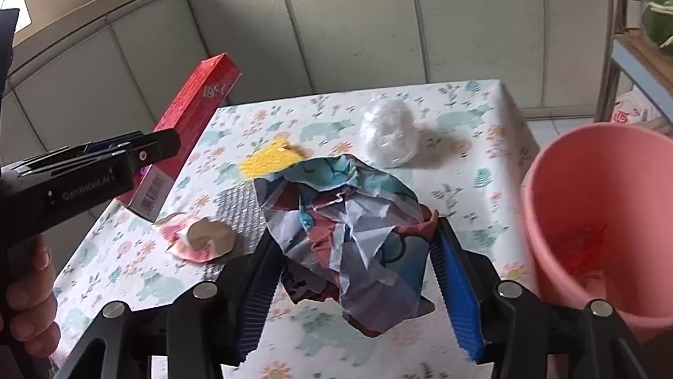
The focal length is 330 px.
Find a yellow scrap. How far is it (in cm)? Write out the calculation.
Position in the image: (265, 160)
Edge pixels: (239, 171), (293, 147)
Size in the image = √((293 − 239)² + (171 − 147)²) = 59 px
Real size ≈ 6.8 cm
Distance from the camera = focal length × real size / size in the image = 330 × 6.8 / 59 = 38.0 cm
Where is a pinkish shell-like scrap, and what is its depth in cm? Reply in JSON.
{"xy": [200, 237], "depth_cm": 24.4}
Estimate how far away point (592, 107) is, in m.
0.951
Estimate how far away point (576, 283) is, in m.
0.167
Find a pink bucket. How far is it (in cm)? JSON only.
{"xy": [628, 217], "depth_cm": 29.0}
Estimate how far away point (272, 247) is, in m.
0.102
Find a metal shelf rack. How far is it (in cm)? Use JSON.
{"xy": [618, 3], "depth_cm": 37.1}
